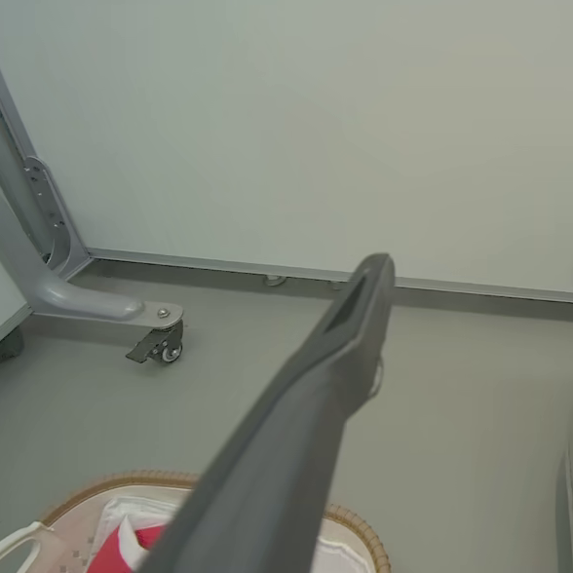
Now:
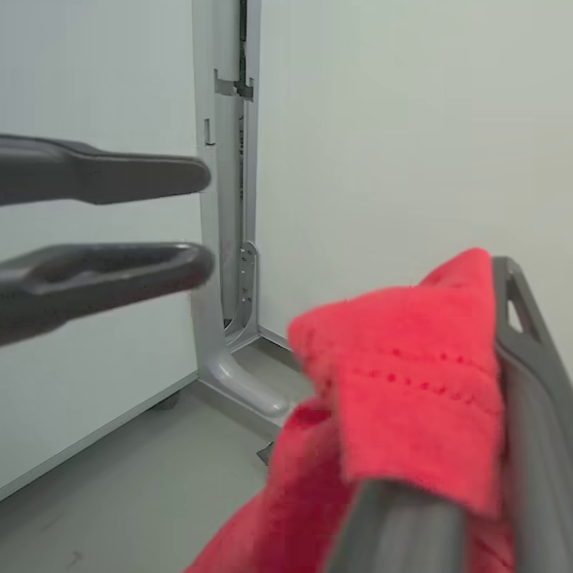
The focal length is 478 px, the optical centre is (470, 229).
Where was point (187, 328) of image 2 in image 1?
out of view
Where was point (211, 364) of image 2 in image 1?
[39, 292]
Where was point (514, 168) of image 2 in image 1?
out of view
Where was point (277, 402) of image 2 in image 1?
[130, 305]
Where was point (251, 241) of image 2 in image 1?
[33, 155]
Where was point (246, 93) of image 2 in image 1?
out of view
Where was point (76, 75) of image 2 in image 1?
out of view
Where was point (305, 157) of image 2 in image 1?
[49, 32]
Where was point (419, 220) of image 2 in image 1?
[205, 68]
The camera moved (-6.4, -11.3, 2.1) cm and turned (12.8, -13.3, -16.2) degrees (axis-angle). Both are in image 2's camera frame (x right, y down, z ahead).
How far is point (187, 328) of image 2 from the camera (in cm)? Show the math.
Match in image 1: out of view, so can't triangulate
Depth ≈ 68.6 cm
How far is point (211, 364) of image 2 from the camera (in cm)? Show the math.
Match in image 1: (39, 292)
Lens distortion: too large to triangulate
Depth ≈ 71.3 cm
